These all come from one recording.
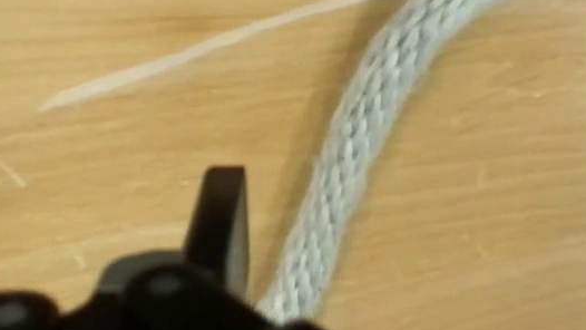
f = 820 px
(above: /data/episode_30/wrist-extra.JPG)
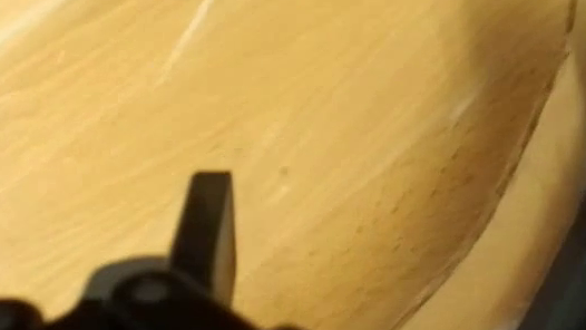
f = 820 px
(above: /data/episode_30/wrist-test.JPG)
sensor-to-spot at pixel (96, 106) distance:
32.8 centimeters
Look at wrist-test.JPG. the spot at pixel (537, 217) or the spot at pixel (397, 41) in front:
the spot at pixel (537, 217)
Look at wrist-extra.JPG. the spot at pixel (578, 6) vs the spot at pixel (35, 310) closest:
the spot at pixel (35, 310)
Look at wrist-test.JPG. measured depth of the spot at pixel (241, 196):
33.1 centimeters
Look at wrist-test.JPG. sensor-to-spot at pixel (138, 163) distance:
33.1 centimeters
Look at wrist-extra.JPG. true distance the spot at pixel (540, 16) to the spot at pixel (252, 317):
18.2 centimeters
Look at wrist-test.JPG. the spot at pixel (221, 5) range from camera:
31.7 centimeters
